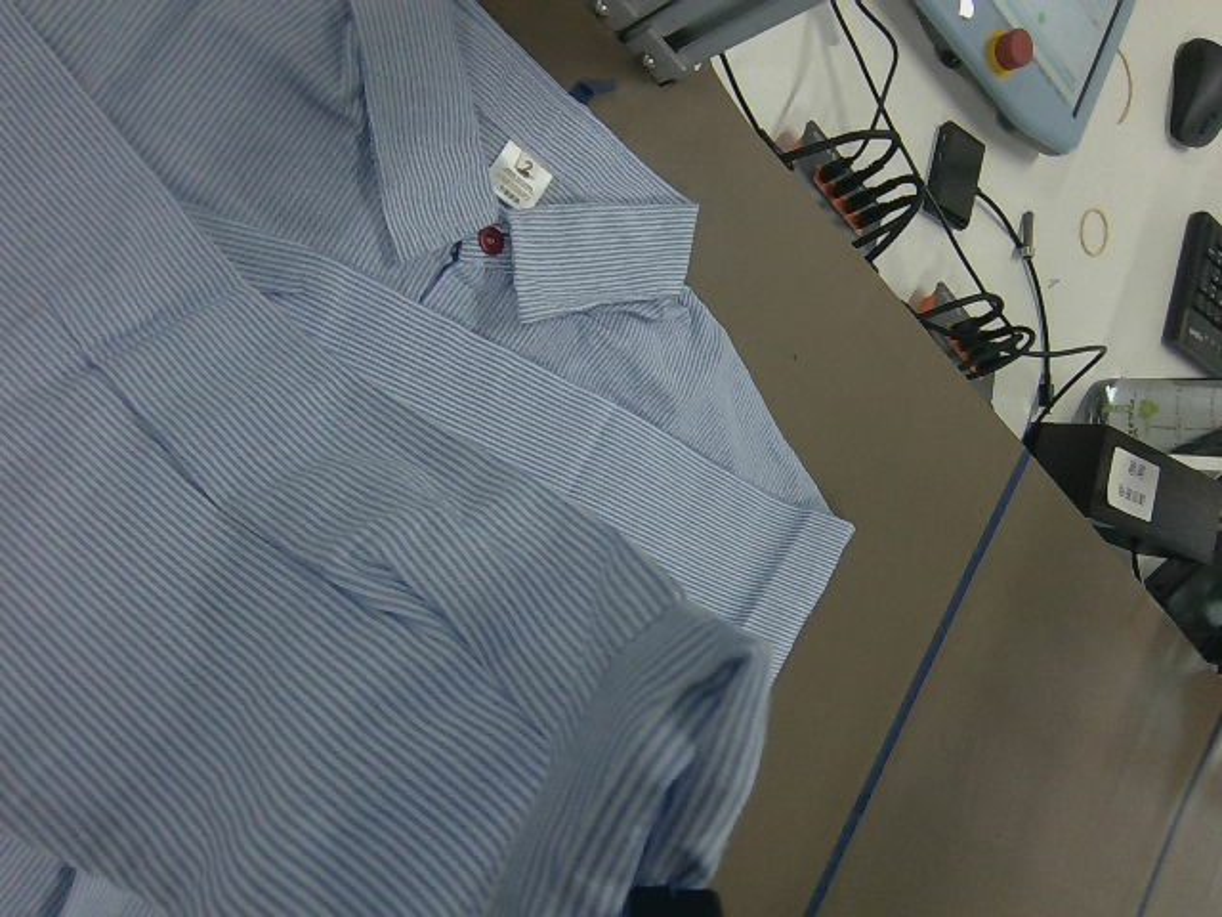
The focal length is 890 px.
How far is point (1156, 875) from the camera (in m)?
0.772
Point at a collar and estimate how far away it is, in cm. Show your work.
Position in the image: (575, 239)
Endpoints: (366, 64), (624, 302)
Size in pixels = sqrt((624 - 366)^2 + (302 - 64)^2) = 351 px
True size ≈ 15.0 cm
Distance from the camera = focal length * true size / size in pixels = 890 * 15.0 / 351 = 38.0 cm
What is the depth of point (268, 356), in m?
0.330
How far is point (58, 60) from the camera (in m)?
0.303
